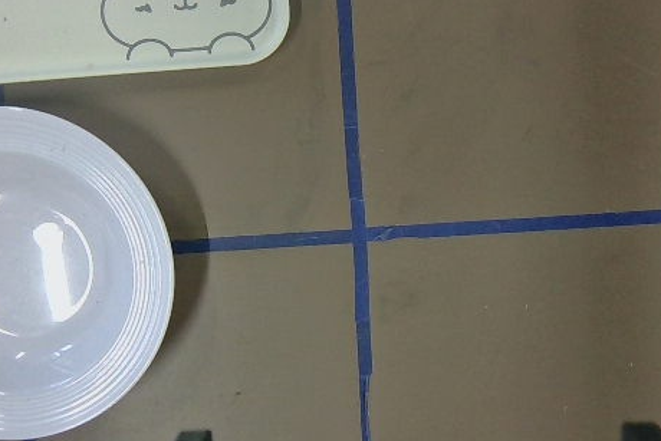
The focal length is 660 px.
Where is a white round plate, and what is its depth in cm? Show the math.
Location: (36, 252)
Edge pixels: (37, 112), (37, 437)
Span in the image = 437 - 112 = 325 px
Physical span ≈ 22.2 cm
Distance = focal length * physical span / span in the image = 660 * 22.2 / 325 = 45.1 cm
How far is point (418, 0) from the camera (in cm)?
46.3
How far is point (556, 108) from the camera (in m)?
0.472
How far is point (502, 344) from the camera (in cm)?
48.6
